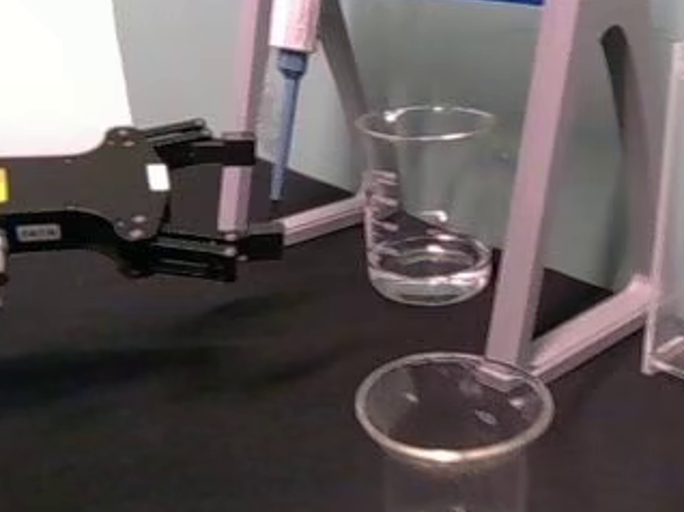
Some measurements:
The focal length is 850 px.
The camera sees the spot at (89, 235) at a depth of 16.5 in.
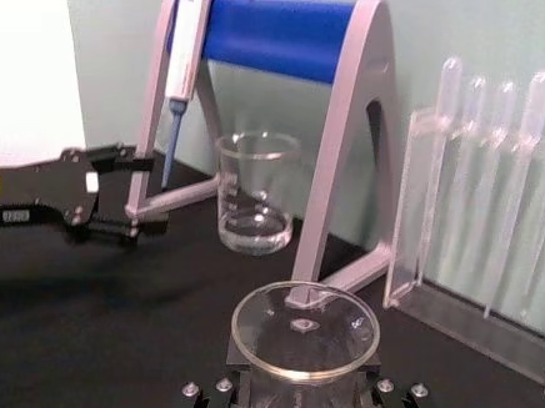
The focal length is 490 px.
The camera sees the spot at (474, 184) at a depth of 17.2 in.
